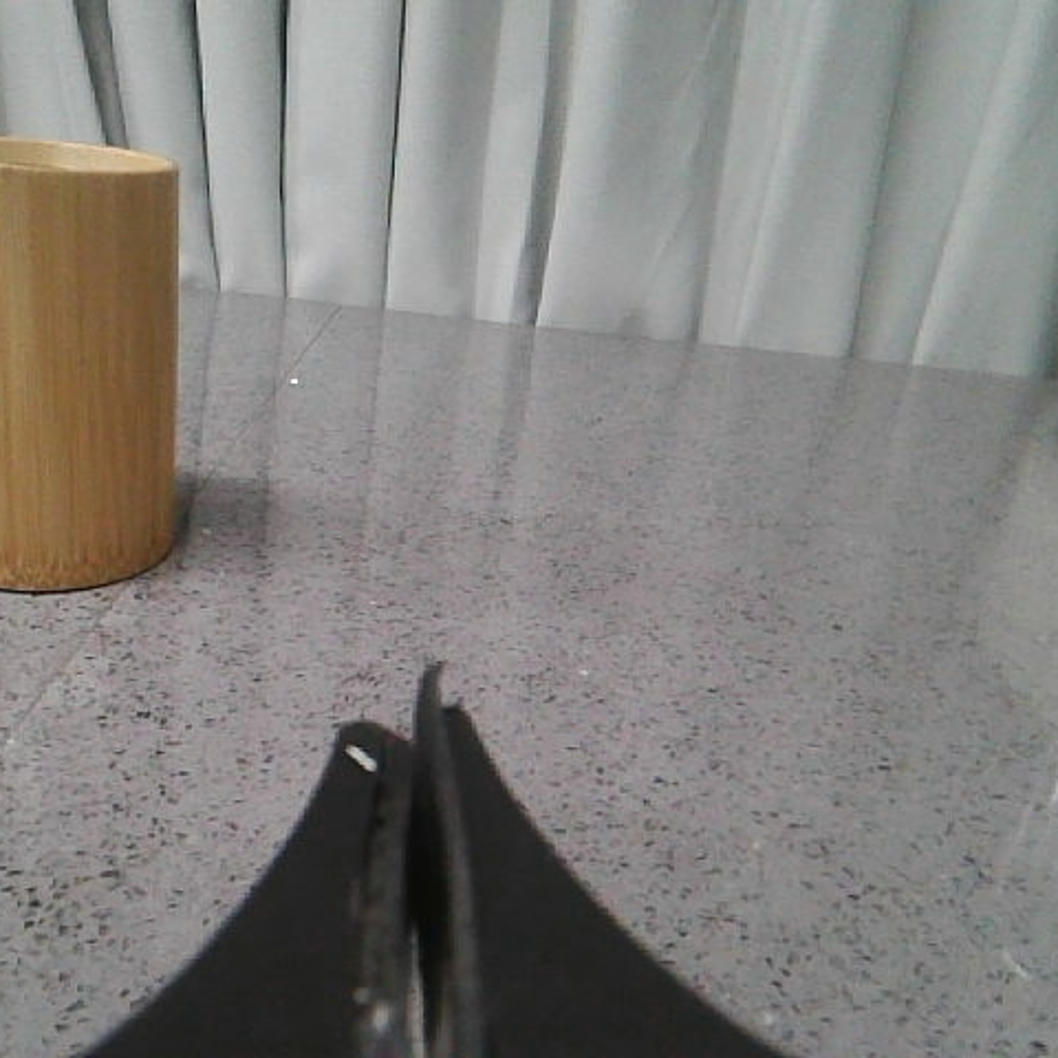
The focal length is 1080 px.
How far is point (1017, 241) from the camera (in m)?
0.70
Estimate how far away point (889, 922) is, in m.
0.24
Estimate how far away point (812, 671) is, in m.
0.34
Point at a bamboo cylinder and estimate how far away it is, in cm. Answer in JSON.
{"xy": [45, 243], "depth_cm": 30.4}
